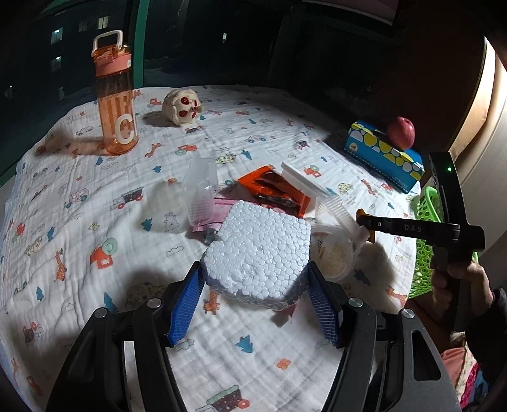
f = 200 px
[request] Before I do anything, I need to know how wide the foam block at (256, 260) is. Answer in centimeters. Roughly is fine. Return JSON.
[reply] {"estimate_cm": 6}
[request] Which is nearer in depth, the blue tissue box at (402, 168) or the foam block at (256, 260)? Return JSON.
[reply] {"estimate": "foam block"}
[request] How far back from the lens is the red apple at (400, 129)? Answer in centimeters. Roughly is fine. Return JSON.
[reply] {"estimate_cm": 33}
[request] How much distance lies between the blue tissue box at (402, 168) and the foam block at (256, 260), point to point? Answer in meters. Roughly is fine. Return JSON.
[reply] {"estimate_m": 0.47}
